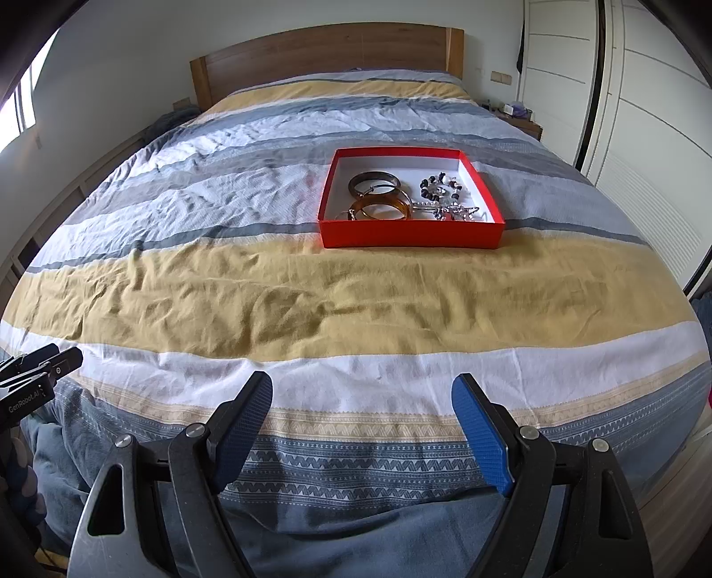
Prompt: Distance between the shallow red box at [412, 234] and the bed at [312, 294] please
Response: 11.9 centimetres

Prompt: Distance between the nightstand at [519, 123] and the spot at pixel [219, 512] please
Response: 198.4 centimetres

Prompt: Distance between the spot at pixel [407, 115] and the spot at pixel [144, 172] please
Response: 89.6 centimetres

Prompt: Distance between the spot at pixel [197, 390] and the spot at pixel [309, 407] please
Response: 10.3 centimetres

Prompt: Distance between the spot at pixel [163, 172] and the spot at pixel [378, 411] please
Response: 83.5 centimetres

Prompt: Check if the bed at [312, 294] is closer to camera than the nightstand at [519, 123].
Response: Yes

